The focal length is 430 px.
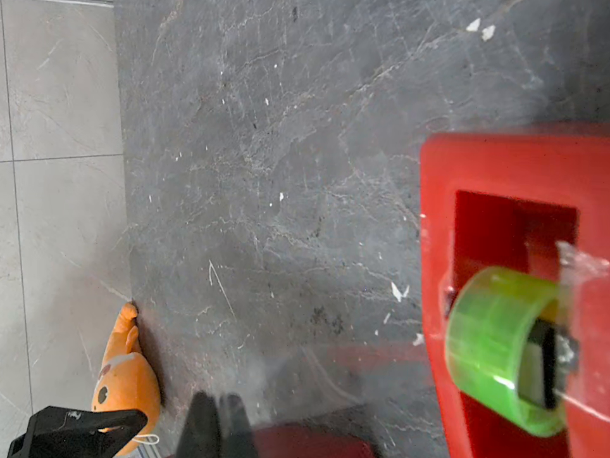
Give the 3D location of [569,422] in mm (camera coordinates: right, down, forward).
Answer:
(63, 43, 127)

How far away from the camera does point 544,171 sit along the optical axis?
0.116 metres

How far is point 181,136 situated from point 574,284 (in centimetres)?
41.8

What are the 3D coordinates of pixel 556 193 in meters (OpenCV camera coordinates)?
(0.058, -0.009, 0.115)

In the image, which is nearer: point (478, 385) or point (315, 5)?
point (478, 385)

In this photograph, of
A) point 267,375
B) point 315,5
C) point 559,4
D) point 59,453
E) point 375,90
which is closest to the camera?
point 559,4

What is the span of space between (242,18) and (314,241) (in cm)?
18.3

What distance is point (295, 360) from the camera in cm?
34.0

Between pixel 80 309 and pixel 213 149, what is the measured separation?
53.3 centimetres

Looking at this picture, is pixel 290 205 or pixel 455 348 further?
pixel 290 205

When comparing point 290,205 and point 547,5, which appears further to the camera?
point 290,205

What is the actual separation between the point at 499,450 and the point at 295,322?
184mm

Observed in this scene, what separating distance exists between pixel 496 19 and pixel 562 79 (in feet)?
0.115

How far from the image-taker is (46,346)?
2.412ft

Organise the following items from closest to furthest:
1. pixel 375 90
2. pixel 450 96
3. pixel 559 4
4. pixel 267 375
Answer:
pixel 559 4 < pixel 450 96 < pixel 375 90 < pixel 267 375

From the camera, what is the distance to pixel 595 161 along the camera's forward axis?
0.354 feet

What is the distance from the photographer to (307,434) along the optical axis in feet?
1.042

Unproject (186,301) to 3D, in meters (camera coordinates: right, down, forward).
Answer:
(-0.146, 0.081, 0.512)

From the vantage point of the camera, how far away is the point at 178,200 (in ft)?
1.633

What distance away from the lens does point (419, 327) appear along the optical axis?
9.59 inches

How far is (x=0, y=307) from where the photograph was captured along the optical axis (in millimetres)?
675

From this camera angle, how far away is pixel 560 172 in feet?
0.373

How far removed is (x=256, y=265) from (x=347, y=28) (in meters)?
0.196
